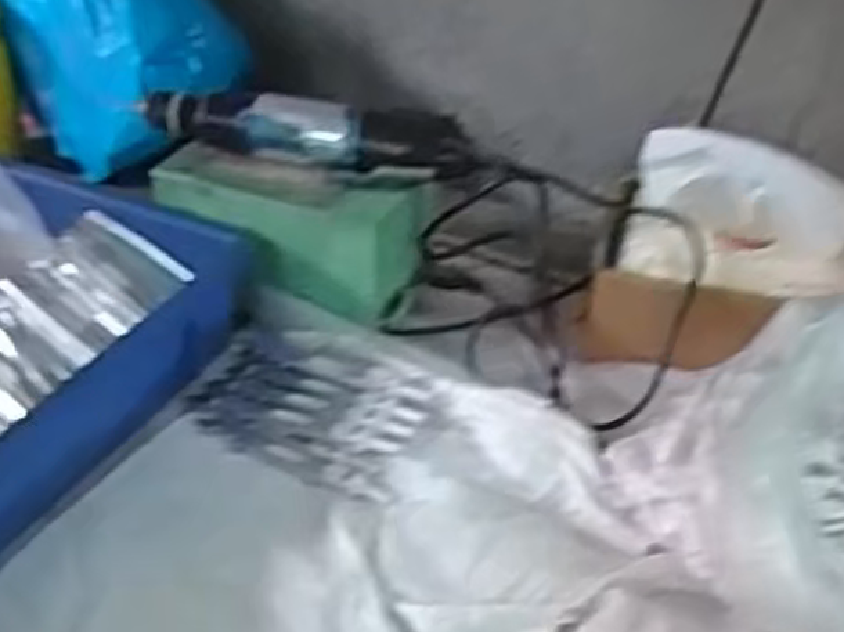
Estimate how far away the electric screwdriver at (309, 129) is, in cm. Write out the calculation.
Opposite edges: (143, 110), (478, 150)
Physical size parallel to the image plane ~ 20.5 cm
Size in pixels = sqrt((478 - 143)**2 + (150 - 110)**2) = 337 px
Focal length ~ 1110 px
Depth = focal length * physical size / size in pixels = 1110 * 20.5 / 337 = 67.5 cm
